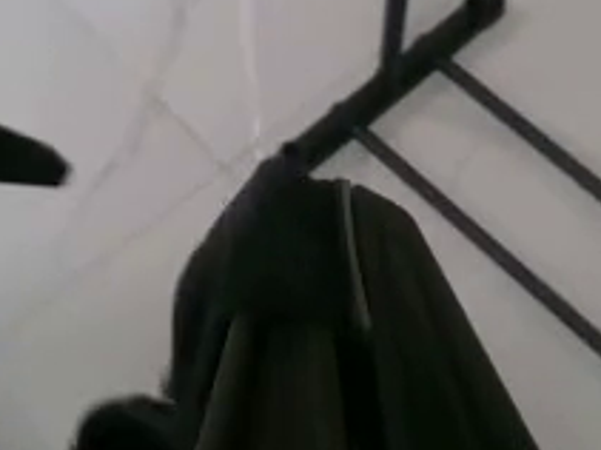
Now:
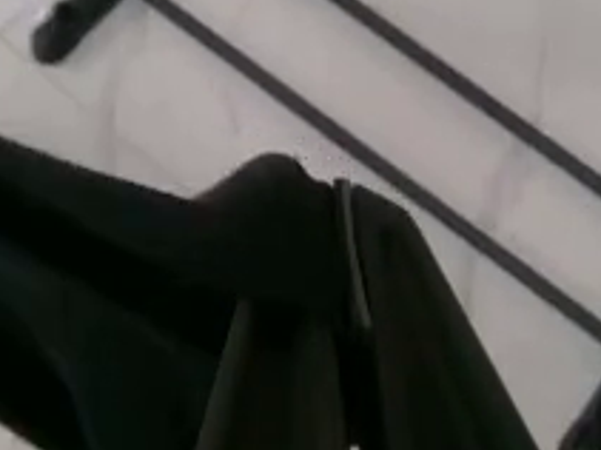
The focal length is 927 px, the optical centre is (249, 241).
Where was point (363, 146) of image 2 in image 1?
[571, 310]
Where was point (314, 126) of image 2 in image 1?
[523, 285]
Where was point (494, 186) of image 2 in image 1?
out of view
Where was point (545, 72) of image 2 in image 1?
out of view
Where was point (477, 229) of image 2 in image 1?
out of view
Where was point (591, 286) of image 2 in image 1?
out of view
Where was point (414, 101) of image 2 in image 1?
out of view
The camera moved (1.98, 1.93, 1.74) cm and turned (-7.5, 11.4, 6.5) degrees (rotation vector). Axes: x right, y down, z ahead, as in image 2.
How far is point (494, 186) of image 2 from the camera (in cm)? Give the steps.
In image 1: out of view, so can't triangulate
Estimated depth ≈ 105.0 cm
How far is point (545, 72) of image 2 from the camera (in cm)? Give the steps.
In image 1: out of view, so can't triangulate
Estimated depth ≈ 110.3 cm
